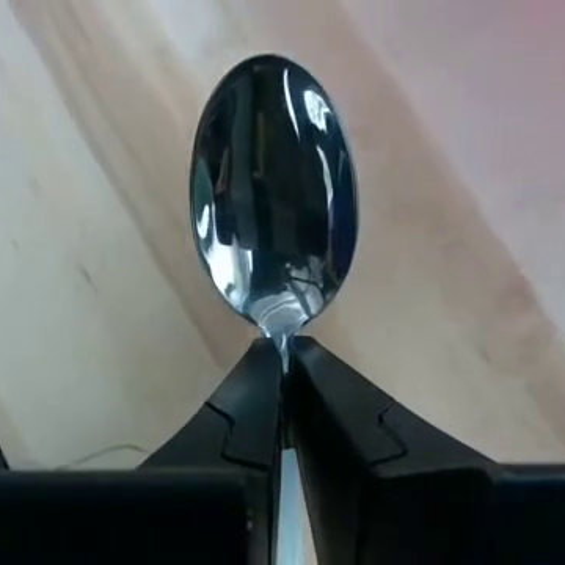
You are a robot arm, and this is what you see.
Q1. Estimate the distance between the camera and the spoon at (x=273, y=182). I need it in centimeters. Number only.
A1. 10.2

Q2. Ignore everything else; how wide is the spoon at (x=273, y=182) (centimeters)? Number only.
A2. 3.4

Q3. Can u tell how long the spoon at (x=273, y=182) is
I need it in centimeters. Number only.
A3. 6.1

